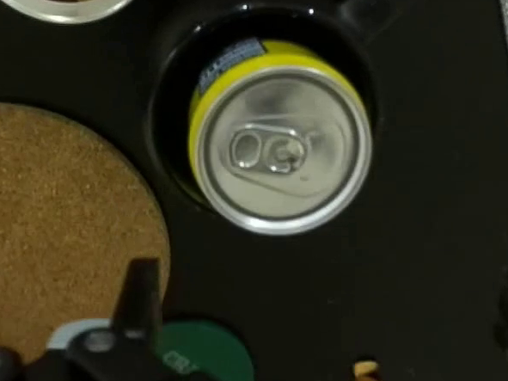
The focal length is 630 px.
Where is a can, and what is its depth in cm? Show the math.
Pixel: (278, 113)
Edge pixels: (188, 137), (370, 137)
Size in the image = 370 - 188 = 182 px
Real size ≈ 6.0 cm
Distance from the camera = focal length * real size / size in the image = 630 * 6.0 / 182 = 20.8 cm
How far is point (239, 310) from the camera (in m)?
0.398
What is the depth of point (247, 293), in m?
0.393
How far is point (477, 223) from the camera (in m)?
0.378
